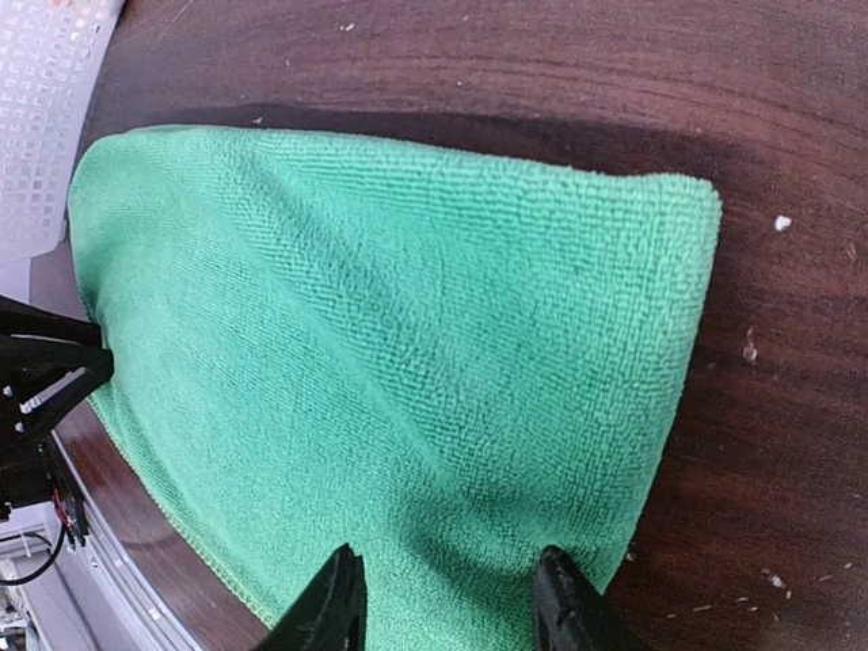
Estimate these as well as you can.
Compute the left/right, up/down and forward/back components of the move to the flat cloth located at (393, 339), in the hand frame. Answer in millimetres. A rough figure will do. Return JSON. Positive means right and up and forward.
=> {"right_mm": -11, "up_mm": 45, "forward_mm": 24}
